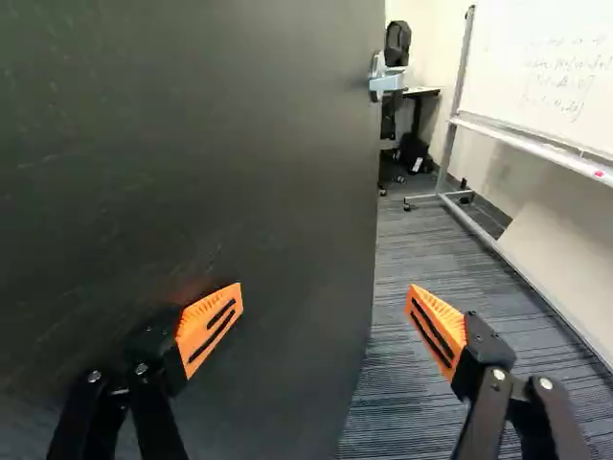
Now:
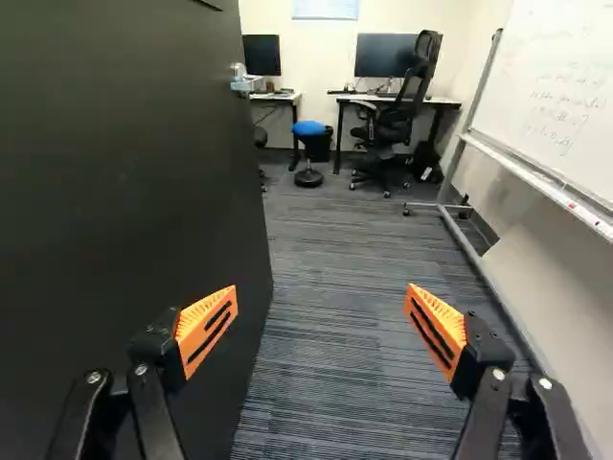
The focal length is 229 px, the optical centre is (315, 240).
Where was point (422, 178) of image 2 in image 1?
[414, 170]
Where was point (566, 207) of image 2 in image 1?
[591, 176]
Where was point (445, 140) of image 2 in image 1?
[430, 128]
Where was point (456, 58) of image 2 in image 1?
[425, 46]
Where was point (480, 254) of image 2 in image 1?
[495, 238]
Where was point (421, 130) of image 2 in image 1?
[403, 122]
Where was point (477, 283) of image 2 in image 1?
[501, 269]
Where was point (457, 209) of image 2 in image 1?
[458, 195]
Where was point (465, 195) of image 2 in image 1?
[463, 179]
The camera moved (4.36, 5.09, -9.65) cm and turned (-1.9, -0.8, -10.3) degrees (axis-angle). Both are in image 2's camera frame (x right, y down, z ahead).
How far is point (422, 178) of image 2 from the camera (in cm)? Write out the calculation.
Match in image 1: (414, 170)
Lens distortion: small
With the camera's turn undone = (414, 170) rotated by (1.9, 0.8, 10.3) degrees = (431, 181)
Shift in x = 431 - 422 = 9 px, too small to triangulate
Depth ≈ 251.0 cm
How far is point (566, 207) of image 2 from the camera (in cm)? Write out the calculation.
Match in image 1: (591, 176)
Lens distortion: too large to triangulate
Depth ≈ 77.8 cm
